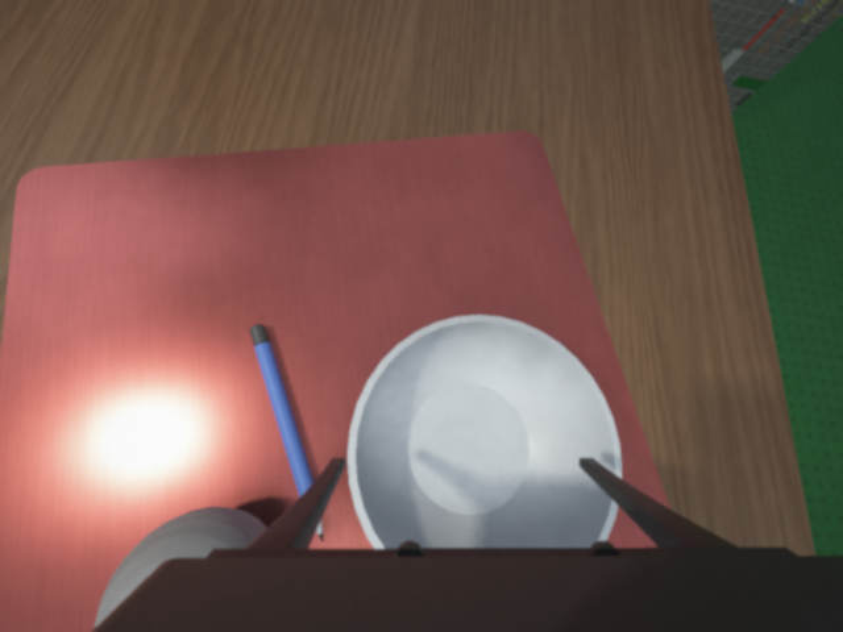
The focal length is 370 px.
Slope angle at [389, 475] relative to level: 44 degrees
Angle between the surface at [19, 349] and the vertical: 90 degrees
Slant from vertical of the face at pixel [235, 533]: 25 degrees
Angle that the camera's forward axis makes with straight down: 19 degrees
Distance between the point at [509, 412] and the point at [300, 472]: 10.4 cm
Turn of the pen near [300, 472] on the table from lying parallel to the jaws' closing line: 68 degrees
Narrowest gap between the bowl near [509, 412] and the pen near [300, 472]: 2.8 cm
